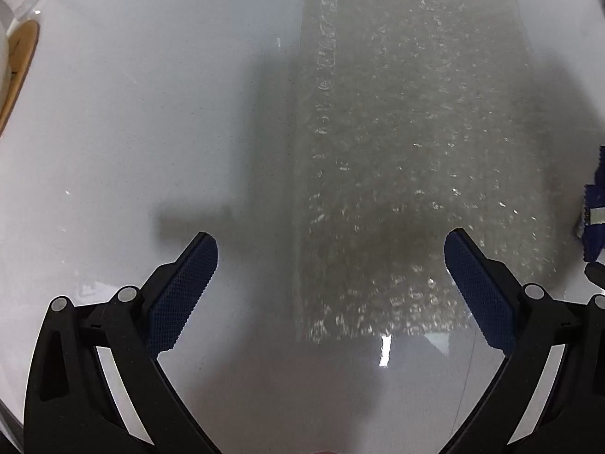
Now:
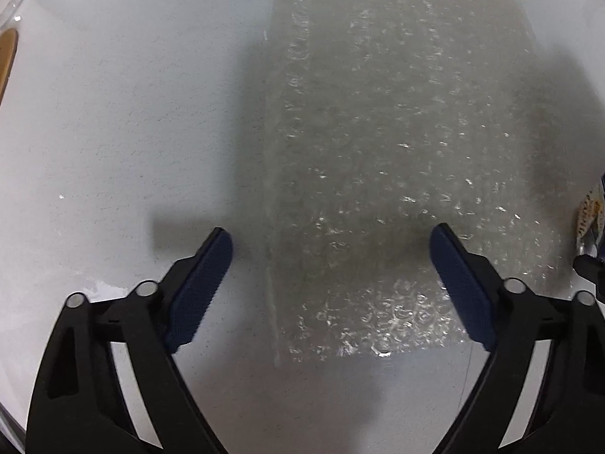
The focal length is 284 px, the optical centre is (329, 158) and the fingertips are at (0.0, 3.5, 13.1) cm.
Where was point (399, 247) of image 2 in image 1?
[410, 234]
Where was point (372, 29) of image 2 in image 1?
[389, 42]
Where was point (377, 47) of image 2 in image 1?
[394, 58]
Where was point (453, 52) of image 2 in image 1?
[460, 65]
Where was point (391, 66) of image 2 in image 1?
[406, 75]
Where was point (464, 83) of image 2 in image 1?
[469, 92]
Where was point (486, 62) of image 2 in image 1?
[489, 74]
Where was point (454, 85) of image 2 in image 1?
[460, 94]
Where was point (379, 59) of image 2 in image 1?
[395, 68]
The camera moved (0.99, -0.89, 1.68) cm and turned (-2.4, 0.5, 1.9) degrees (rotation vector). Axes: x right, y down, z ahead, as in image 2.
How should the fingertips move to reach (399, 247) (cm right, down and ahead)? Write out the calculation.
Same point in image 1: (410, 234)
Lens distortion: small
Without the rotation = (410, 234) rotated by (2.4, -0.5, -1.9) degrees = (409, 219)
Shift in y = 219 - 247 = -28 px
Pixels from centre = 219 - 158 = 61 px
Depth = (focal length * move down - pixels from centre * move ahead) / shift = (284 * (-0.89) - 61 * 1.68) / (-28) = (-252.76 - 102.48) / (-28) = -355.24 / (-28) = 12.7 cm
Right of the camera ≈ 3.3 cm
Down from the camera ≈ 4.2 cm
From the fingertips = (right, down, depth) - fingertips = (3.3, 4.2, 12.7) - (0.0, 3.5, 13.1) = (3.3, 0.7, -0.4) cm
Between the fingers? maybe
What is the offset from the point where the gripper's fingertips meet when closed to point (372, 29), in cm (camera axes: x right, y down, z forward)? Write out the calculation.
Same point in image 1: (389, 42)
Lens distortion: too large to triangulate
Estimated depth ≈ 14.1 cm
Right of the camera ≈ 2.3 cm
Down from the camera ≈ -6.9 cm
From the fingertips = (right, down, depth) - fingertips = (2.3, -6.9, 14.1) - (0.0, 3.5, 13.1) = (2.3, -10.4, 1.0) cm
Between the fingers? no
